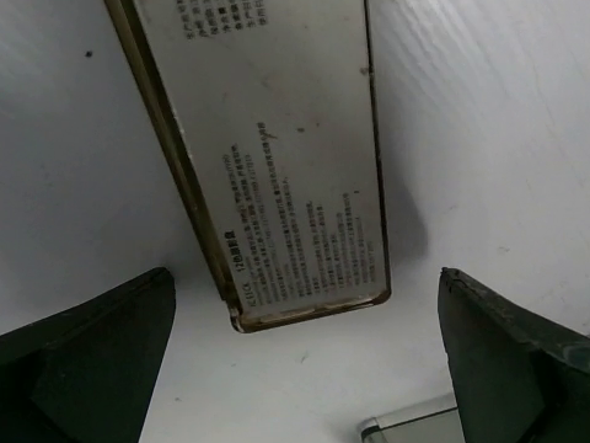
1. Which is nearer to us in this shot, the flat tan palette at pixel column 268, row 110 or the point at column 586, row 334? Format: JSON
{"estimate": "flat tan palette at pixel column 268, row 110"}
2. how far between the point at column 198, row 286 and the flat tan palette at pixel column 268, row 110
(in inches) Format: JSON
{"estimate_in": 2.7}
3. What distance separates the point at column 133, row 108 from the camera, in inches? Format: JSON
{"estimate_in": 4.7}
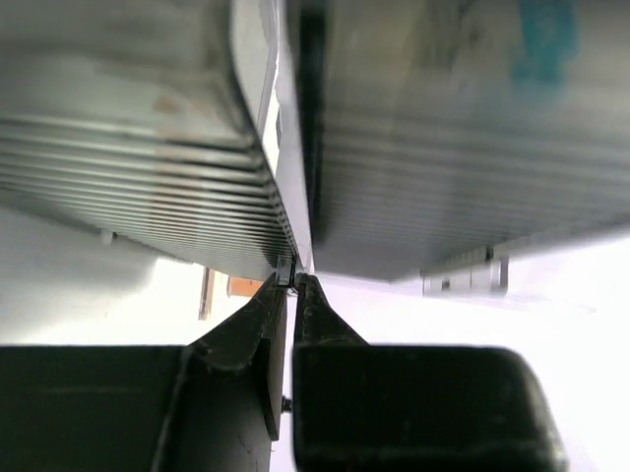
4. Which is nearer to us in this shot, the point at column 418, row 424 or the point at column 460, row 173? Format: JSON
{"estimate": "point at column 418, row 424"}
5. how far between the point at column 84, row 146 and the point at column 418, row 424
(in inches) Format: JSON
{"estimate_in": 3.0}
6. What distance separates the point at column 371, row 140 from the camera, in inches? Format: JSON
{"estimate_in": 2.6}
